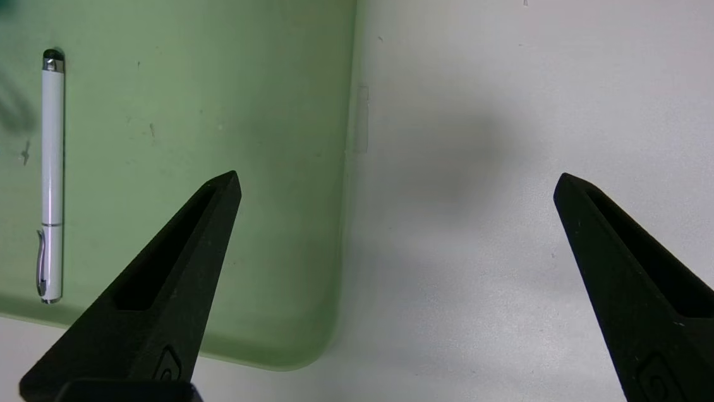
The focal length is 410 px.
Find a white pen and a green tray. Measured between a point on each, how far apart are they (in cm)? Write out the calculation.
White pen: pixel (49, 253), depth ≈ 22.7 cm
Green tray: pixel (209, 55), depth ≈ 20.0 cm
Gap across the image ≈ 14.1 cm
Depth gap = 22.7 - 20.0 = 2.7 cm
Total distance = √(gap across the image² + depth gap²) = √(14.1² + 2.7²) = 14.4 cm
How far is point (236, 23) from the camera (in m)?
0.19
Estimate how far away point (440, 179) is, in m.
0.19
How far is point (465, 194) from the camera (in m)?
0.19
